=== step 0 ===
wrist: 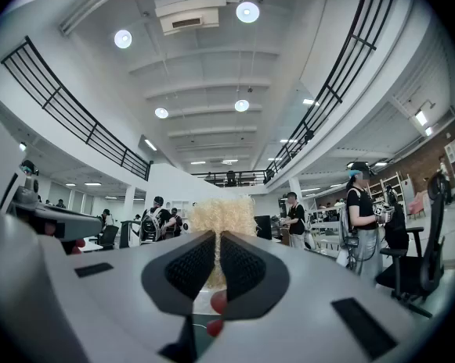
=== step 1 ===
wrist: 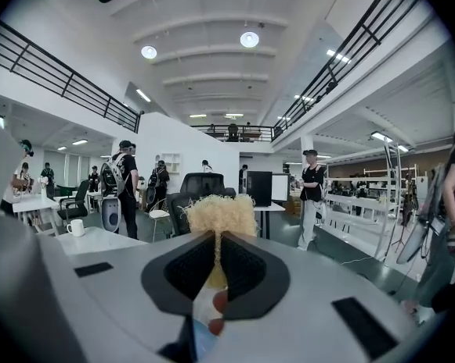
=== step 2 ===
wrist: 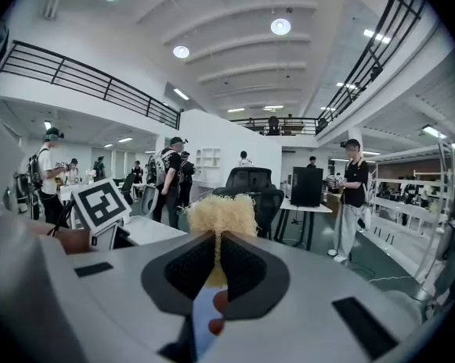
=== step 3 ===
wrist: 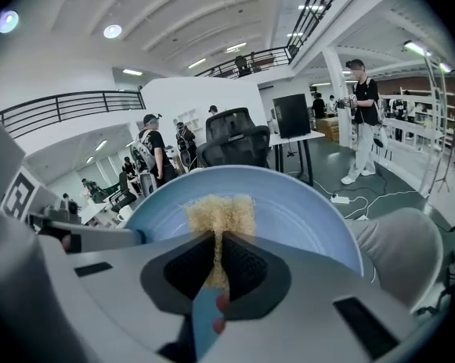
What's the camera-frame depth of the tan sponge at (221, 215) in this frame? 0.11 m.
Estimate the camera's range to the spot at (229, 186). 0.13 m.
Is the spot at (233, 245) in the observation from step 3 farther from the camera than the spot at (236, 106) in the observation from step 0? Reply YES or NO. NO.
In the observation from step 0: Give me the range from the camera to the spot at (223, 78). 3.66 m.
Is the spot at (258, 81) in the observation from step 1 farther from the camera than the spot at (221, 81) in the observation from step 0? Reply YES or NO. YES.
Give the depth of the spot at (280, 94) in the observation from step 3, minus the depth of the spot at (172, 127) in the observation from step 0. -1.72 m.
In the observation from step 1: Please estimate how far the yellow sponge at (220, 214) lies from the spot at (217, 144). 3.74 m.
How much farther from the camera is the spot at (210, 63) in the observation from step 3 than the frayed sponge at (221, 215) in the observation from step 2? 4.86 m.
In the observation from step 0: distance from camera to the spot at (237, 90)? 4.15 m.
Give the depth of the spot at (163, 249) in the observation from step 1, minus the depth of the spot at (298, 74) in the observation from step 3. -3.35 m.
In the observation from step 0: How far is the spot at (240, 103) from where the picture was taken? 3.60 m.
